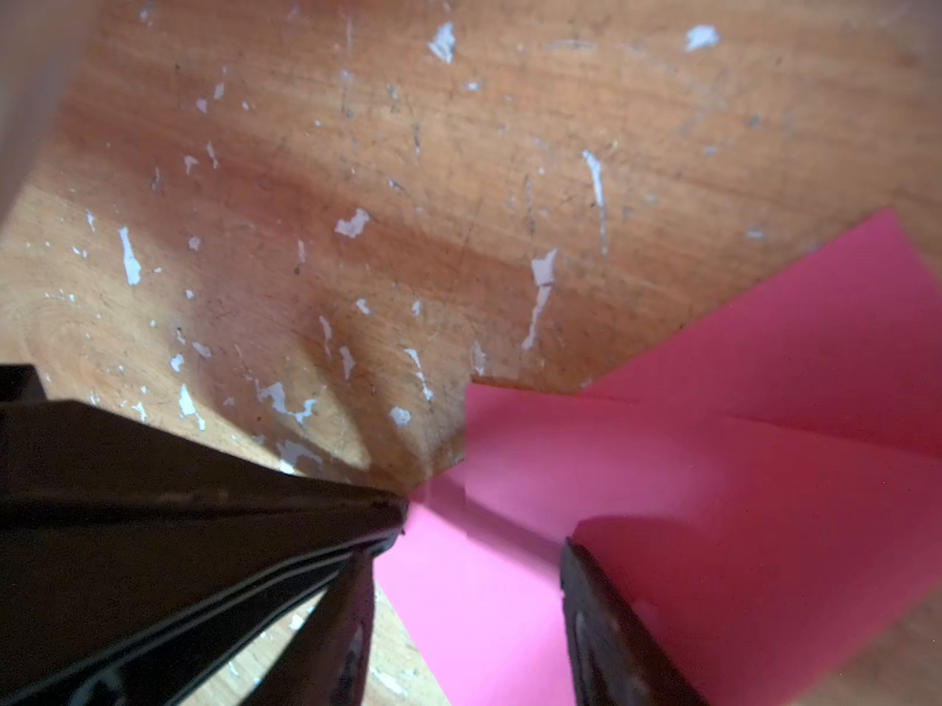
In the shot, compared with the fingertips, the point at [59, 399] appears higher.
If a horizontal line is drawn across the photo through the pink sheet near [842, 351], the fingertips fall below it.
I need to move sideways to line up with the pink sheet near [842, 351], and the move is 65 mm to the right.
